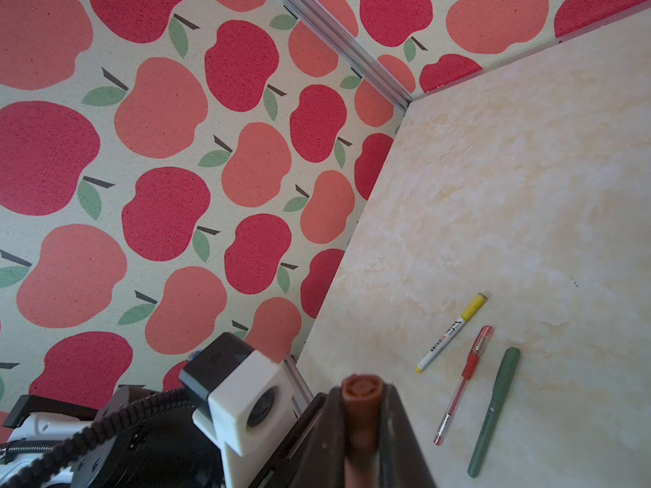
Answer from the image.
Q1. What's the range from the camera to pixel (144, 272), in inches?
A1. 26.0

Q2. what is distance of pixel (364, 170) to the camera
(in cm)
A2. 82.5

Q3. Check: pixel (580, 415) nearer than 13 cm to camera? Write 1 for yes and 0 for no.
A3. 0

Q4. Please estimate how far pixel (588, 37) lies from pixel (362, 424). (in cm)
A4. 58.8

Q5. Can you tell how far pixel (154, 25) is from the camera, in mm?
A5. 604

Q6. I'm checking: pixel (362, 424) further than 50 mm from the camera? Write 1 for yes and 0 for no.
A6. 1

